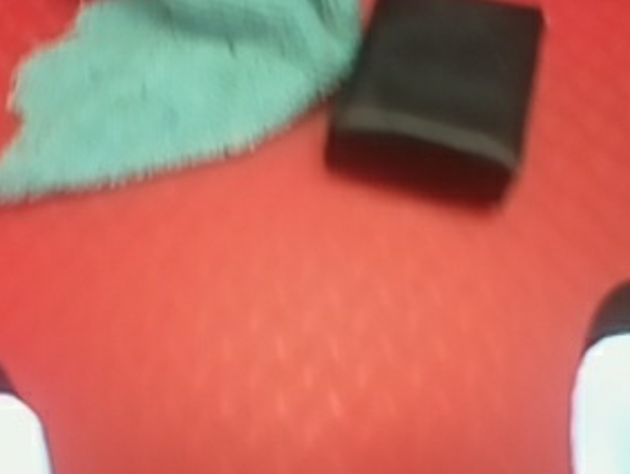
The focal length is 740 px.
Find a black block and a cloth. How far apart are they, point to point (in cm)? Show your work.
Black block: at (441, 90), depth ≈ 16.3 cm
Cloth: at (186, 34), depth ≈ 18.7 cm
Difference across the image ≈ 6.2 cm
Depth difference = 18.7 − 16.3 = 2.4 cm
Straight-line distance = √(difference across the image² + depth difference²) = √(6.2² + 2.4²) = 6.6 cm
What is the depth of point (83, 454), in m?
0.15
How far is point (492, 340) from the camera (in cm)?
16.2
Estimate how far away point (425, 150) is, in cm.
16.2
